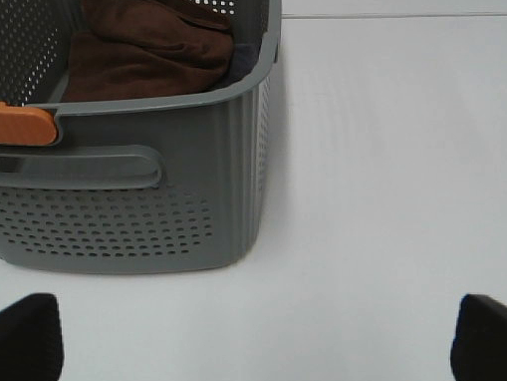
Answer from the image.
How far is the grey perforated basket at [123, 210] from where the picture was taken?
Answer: 316 millimeters
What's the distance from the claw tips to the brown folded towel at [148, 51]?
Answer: 428 millimeters
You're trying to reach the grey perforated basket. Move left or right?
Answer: left
